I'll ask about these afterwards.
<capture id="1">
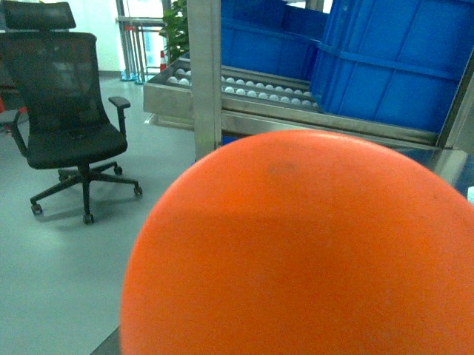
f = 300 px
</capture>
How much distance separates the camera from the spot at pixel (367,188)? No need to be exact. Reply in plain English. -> The spot at pixel (367,188) sits about 7 centimeters away.
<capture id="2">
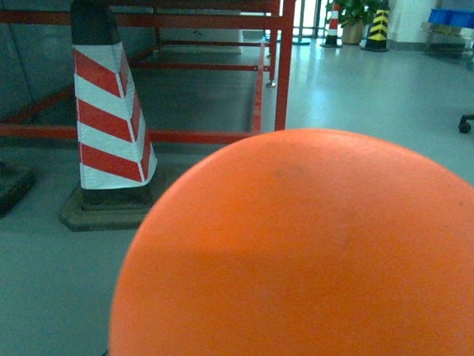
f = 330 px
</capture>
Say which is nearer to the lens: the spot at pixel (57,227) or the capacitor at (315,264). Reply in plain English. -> Pretty sure it's the capacitor at (315,264).
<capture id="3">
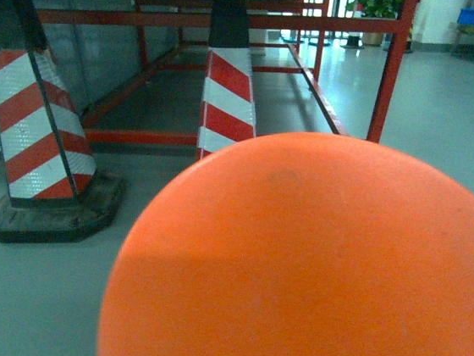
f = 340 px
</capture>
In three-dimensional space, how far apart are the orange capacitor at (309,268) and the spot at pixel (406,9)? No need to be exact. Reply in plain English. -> I get 122 centimeters.
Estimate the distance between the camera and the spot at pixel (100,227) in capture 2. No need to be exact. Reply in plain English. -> That's 101 centimeters.
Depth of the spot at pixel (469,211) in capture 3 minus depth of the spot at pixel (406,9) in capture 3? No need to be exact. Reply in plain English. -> I'd say -97 centimeters.
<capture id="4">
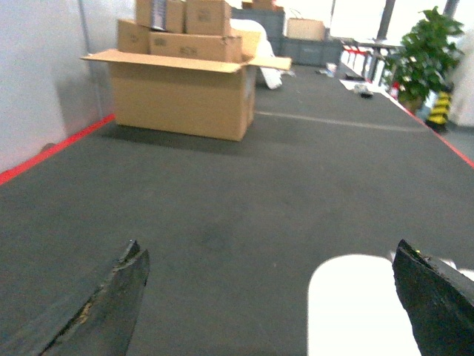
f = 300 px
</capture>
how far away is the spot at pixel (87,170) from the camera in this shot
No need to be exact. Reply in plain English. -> 78 centimeters.
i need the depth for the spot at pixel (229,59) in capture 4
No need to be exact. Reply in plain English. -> It's 92 centimeters away.
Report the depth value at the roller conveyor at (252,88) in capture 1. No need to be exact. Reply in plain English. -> I'd estimate 103 centimeters.
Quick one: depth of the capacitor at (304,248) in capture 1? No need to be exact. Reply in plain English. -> Depth: 6 centimeters.
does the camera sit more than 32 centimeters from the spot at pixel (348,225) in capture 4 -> yes
